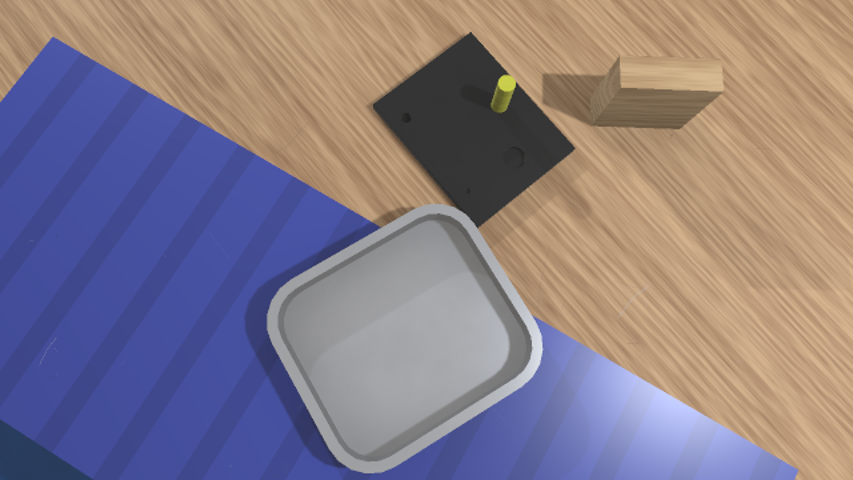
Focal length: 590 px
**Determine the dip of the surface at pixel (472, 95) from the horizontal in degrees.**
0

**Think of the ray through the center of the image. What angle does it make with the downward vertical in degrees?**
11

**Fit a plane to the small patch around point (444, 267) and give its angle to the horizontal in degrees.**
0

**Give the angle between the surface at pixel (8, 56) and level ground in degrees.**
0

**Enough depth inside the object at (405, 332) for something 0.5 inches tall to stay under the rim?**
yes

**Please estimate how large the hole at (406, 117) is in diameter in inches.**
0.3

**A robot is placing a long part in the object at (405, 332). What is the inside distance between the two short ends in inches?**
5.7

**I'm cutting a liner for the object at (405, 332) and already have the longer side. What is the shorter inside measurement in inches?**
5.0

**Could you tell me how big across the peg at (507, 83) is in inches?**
0.5

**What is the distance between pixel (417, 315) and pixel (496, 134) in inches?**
5.9

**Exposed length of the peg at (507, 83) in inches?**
1.4

